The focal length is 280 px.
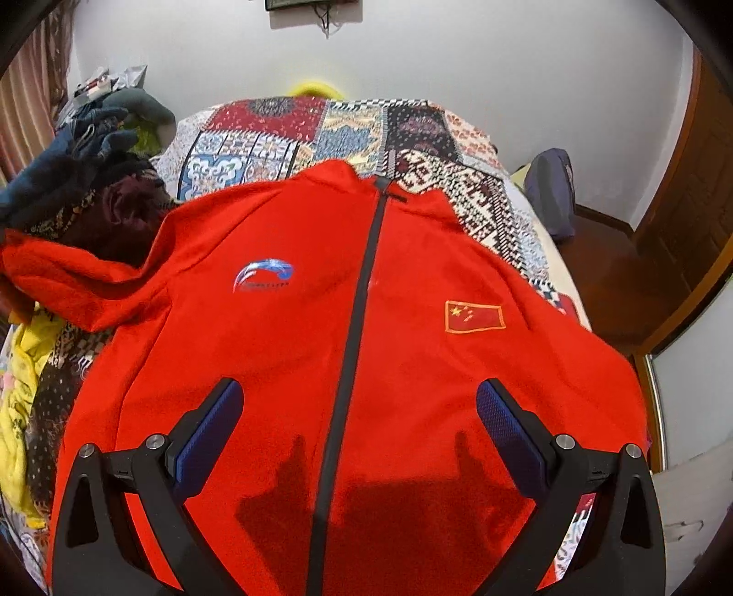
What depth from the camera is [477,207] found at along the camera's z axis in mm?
400

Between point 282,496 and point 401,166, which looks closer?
point 282,496

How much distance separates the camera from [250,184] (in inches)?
12.95

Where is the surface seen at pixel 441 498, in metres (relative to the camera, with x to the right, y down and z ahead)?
(0.055, 0.127, 0.147)

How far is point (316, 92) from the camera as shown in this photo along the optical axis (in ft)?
3.33

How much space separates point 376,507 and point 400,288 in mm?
188

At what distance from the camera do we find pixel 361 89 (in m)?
1.01

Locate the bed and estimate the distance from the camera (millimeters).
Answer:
[275,137], 469 millimeters

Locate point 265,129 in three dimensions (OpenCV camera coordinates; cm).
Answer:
(-18.9, -35.3, 46.9)

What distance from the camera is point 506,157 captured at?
3.804 ft

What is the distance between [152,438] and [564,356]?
31.2 centimetres

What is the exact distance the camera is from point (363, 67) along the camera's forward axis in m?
0.91

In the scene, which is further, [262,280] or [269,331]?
[262,280]

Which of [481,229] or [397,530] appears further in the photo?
[481,229]

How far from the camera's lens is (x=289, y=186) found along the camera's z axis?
0.33 meters

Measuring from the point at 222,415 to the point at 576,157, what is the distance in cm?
175.0

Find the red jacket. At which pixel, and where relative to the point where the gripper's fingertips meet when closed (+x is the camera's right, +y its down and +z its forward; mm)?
[293,348], offset (-51, -2, 82)

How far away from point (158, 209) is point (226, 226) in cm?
15.4

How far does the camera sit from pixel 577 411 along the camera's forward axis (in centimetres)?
17.4
